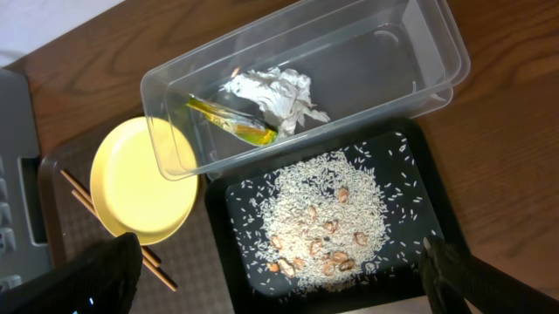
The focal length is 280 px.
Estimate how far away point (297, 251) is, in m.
0.36
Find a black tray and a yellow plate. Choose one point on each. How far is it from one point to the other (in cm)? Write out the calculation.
Black tray: at (381, 138), depth ≈ 34.8 cm
Yellow plate: at (142, 201), depth ≈ 42.8 cm
Difference in the image plane ≈ 34.4 cm
Depth difference = 42.8 - 34.8 = 8.0 cm
Straight-line distance = √(difference in the image plane² + depth difference²) = √(34.4² + 8.0²) = 35.3 cm
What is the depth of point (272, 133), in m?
0.36
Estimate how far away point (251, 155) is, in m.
0.31
